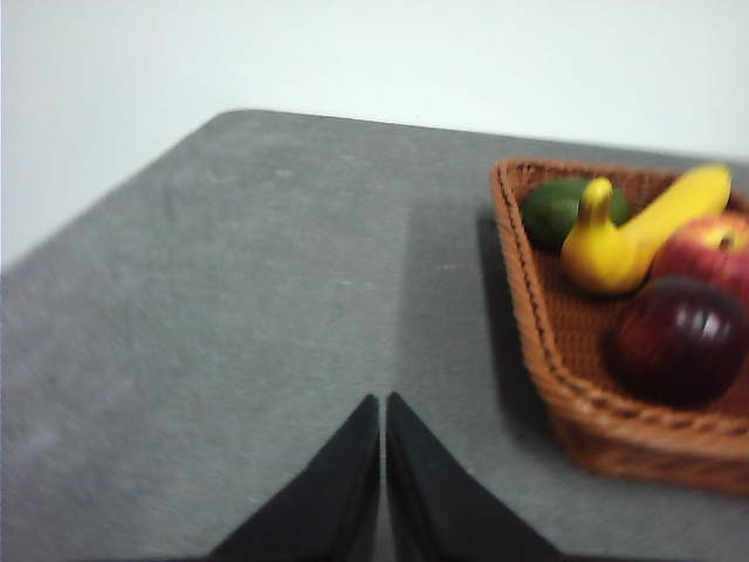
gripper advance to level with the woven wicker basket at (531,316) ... 12.8 centimeters.
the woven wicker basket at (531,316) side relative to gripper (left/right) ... Right.
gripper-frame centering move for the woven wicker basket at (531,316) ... Right: 7.0 centimeters, then down: 3.4 centimeters.
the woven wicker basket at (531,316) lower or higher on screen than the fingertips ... Higher.
